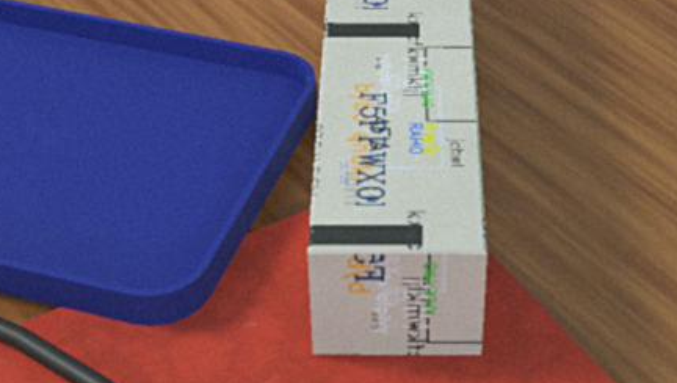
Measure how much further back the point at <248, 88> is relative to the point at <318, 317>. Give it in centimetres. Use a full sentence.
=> How much farther the point at <248, 88> is than the point at <318, 317> from the camera: 9.6cm.
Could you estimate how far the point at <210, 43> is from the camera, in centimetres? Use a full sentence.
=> The distance from the camera to the point at <210, 43> comes out to 49.0cm.
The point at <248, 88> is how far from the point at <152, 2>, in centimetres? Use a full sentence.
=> Taking depth into account, the point at <152, 2> and the point at <248, 88> are 7.2cm apart.
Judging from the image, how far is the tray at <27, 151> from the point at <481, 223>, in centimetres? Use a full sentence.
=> The estimated distance from the point at <481, 223> to the tray at <27, 151> is 16.0cm.
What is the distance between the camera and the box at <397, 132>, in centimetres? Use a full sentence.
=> The distance from the camera to the box at <397, 132> is 40.7cm.
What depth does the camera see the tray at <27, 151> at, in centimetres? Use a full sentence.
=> From the lens, the tray at <27, 151> is about 46.2cm away.
